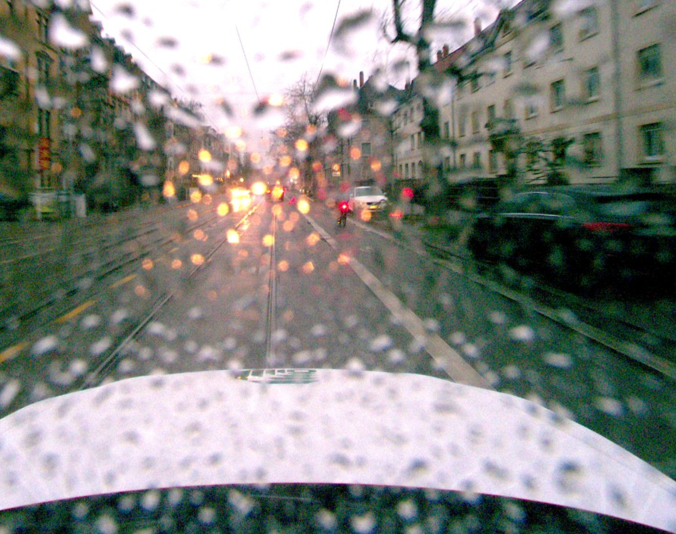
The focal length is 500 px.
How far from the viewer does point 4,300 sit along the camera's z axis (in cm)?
693

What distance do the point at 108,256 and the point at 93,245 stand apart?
3192mm

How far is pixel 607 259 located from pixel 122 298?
6.65 metres

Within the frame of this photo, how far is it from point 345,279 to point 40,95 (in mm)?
34476

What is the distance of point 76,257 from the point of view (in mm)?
11526

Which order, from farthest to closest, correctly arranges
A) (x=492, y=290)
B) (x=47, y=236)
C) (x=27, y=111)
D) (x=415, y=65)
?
(x=27, y=111) > (x=47, y=236) > (x=415, y=65) > (x=492, y=290)

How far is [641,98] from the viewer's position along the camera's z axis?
21.3 metres

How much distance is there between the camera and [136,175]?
181 ft

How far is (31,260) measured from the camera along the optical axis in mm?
11246

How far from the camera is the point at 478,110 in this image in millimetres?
36605

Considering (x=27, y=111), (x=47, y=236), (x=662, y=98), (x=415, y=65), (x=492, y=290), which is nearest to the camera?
(x=492, y=290)

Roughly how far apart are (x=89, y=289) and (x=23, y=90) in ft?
101

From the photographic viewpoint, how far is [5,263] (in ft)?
35.2

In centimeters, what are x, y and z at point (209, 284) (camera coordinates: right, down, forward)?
(-211, 28, 806)

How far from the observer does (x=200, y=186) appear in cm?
7382

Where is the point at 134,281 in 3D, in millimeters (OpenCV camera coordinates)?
(-3498, 259, 8276)

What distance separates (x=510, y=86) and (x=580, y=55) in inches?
281

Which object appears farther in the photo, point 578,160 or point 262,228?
point 578,160

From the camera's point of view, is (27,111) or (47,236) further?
(27,111)

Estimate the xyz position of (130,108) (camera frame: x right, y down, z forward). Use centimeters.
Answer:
(-2465, -1819, 5432)

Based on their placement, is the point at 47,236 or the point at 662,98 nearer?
the point at 47,236

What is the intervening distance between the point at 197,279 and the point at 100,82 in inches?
1627

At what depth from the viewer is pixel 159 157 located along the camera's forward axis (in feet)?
149
